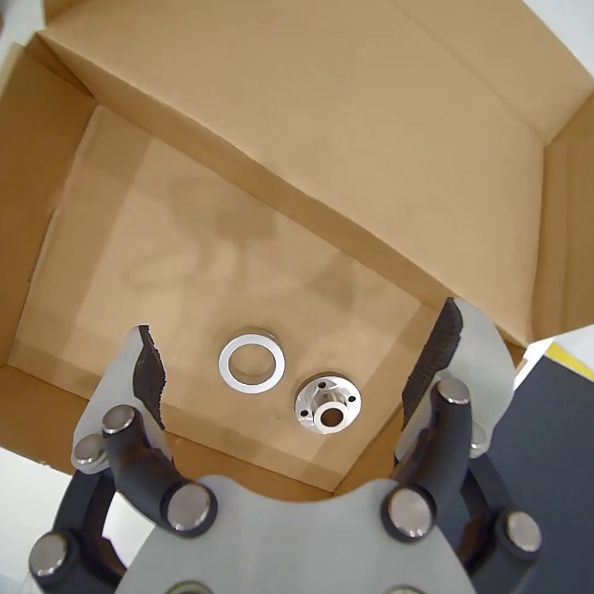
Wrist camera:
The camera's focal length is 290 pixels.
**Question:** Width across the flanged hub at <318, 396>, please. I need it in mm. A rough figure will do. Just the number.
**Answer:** 55

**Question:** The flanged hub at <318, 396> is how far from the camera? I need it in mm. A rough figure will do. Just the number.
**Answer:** 238

